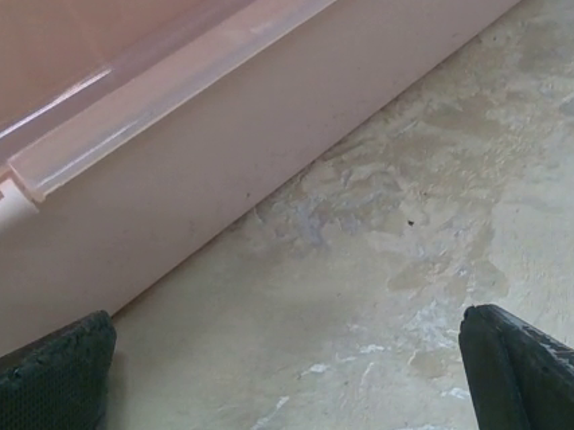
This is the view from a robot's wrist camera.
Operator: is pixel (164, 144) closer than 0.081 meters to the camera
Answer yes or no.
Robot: no
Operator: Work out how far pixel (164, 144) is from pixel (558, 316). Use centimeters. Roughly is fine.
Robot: 16 centimeters
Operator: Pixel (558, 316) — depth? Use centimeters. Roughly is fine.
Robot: 22 centimeters
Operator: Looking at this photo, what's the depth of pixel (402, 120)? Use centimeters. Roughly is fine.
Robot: 29 centimeters
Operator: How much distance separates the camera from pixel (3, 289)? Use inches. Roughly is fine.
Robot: 7 inches
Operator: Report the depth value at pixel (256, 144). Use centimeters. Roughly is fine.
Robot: 23 centimeters
